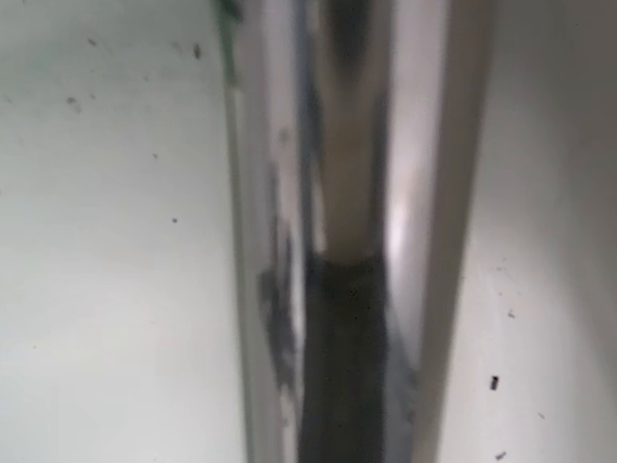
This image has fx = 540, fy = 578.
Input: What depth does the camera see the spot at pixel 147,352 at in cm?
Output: ~12.6 centimetres
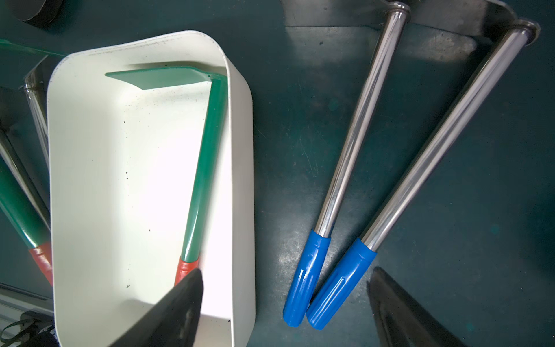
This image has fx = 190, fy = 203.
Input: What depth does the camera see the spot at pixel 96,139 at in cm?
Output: ~27.8 centimetres
